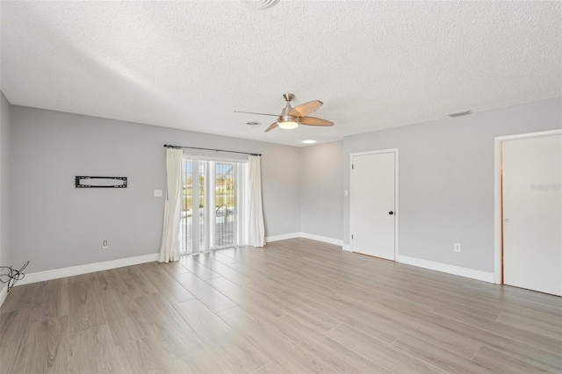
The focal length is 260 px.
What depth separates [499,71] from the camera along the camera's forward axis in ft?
8.57

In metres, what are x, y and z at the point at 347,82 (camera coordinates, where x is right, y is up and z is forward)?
(0.75, 1.18, 2.91)

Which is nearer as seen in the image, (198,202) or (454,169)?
(454,169)

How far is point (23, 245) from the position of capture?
12.2ft

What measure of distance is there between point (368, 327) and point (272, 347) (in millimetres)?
1014

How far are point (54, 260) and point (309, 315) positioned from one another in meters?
3.99

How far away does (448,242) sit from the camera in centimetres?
427

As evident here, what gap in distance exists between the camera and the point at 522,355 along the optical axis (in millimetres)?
2158

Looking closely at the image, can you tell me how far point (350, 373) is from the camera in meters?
1.94

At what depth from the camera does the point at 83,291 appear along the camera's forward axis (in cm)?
348

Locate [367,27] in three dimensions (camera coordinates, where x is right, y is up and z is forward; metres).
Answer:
(0.65, 1.20, 1.92)

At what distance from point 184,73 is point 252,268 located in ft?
10.5

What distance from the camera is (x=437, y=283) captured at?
3.79 m

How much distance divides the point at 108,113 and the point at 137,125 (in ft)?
1.96

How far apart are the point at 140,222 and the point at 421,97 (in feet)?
16.4

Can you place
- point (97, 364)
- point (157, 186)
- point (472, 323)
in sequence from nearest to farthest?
1. point (97, 364)
2. point (472, 323)
3. point (157, 186)

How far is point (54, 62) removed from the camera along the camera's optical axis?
2.46 metres

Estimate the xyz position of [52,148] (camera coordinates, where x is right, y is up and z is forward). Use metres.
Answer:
(-3.53, 0.59, 3.96)

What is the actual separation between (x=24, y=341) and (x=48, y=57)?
2611 mm

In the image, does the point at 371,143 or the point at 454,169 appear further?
the point at 371,143

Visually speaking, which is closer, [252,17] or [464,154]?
[252,17]

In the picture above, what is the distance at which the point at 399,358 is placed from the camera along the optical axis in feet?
6.93

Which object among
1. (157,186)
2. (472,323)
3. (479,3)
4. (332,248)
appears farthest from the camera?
(332,248)
